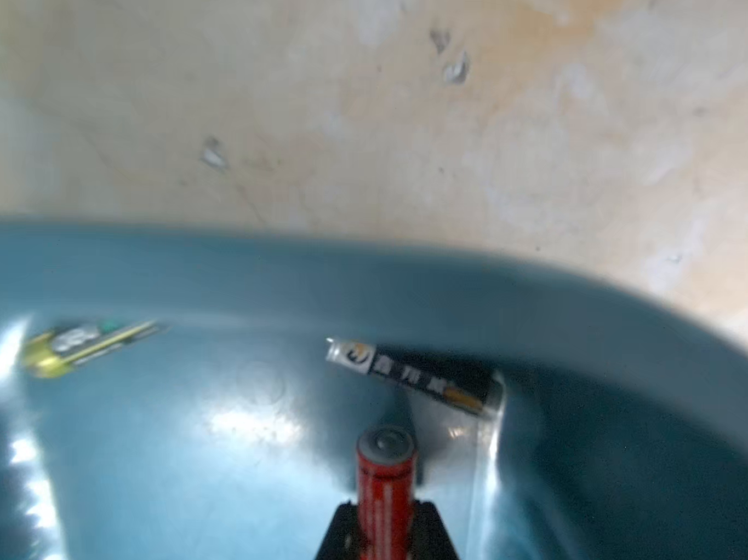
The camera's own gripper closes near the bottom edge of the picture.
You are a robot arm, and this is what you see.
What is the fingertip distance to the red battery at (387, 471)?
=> It's 0.028 m.
